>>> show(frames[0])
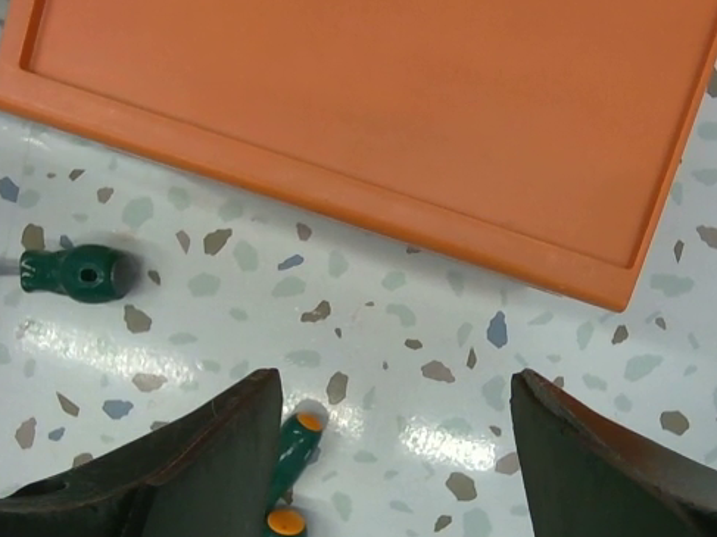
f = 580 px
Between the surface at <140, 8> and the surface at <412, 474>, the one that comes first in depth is the surface at <140, 8>.
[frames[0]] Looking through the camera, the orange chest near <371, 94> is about 20.0cm away.
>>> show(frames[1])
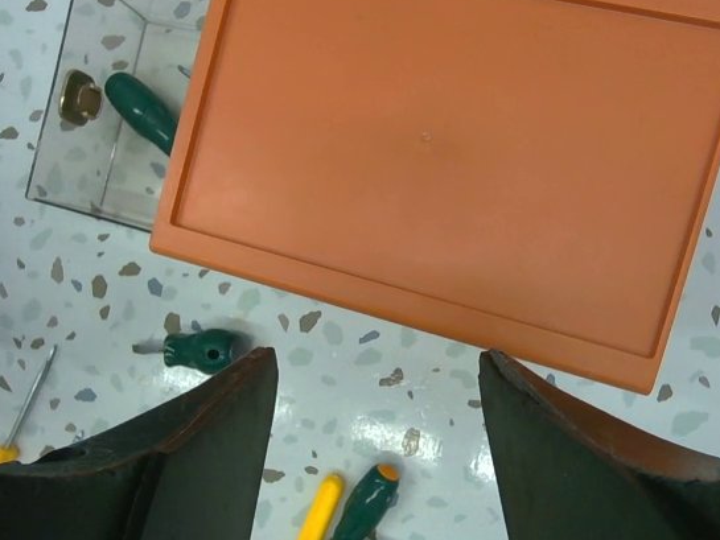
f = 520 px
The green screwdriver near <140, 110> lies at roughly 38.4cm from the camera.
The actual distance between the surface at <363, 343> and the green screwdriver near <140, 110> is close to 23.3cm.
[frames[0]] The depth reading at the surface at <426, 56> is 19.8cm.
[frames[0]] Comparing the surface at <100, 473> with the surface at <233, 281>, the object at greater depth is the surface at <233, 281>.
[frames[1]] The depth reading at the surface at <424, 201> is 22.4cm.
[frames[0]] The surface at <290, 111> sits 20.2cm from the camera.
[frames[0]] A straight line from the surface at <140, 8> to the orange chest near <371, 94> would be 8.3cm long.
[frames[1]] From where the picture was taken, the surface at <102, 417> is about 41.8cm away.
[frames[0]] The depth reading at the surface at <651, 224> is 19.1cm.
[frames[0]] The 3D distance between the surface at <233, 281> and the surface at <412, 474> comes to 16.1cm.
